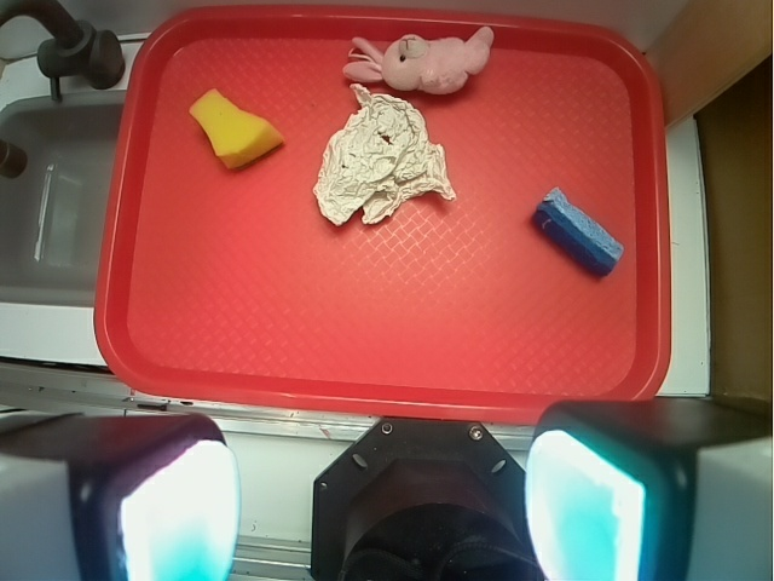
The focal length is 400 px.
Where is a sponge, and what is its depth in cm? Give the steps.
Pixel: (565, 224)
Endpoints: (542, 202), (613, 265)
Apparent size = sqrt((613 - 542)^2 + (265 - 202)^2) = 95 px
Actual size: about 6.7 cm
Depth = focal length * actual size / apparent size = 400 * 6.7 / 95 = 28.2 cm
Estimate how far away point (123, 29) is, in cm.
31.4
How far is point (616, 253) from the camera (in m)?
0.27
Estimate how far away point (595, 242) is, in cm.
26.8
